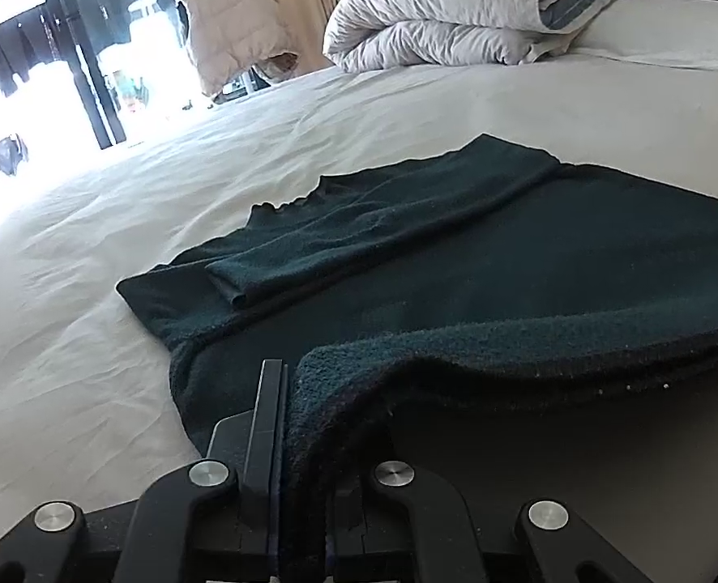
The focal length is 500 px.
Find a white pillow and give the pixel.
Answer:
(711, 31)

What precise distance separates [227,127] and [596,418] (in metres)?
1.20

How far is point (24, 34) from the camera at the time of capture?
230.6 cm

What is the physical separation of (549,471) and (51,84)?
3.45 meters

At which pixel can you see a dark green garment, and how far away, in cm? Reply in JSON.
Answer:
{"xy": [516, 258], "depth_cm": 39.5}

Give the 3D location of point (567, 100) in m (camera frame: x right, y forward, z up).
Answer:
(0.372, 0.760, 0.321)

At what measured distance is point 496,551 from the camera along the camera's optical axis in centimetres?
6.8

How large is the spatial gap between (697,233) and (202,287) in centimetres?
44.9

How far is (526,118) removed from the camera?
72.0 cm

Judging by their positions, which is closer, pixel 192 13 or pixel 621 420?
pixel 621 420

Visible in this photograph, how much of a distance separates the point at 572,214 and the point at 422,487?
1.354 feet

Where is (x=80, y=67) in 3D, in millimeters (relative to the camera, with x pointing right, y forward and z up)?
(-1369, 1989, 1103)

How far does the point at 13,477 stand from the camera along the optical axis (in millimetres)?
302

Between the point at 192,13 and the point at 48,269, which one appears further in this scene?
the point at 192,13

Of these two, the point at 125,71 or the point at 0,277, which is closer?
the point at 0,277

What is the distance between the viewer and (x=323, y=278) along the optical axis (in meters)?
0.41

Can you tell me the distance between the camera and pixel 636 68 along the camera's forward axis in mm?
881

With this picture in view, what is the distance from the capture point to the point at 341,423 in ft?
0.30

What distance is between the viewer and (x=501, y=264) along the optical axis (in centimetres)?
39.2

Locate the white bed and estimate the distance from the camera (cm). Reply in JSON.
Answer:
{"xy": [54, 340], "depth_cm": 46.6}
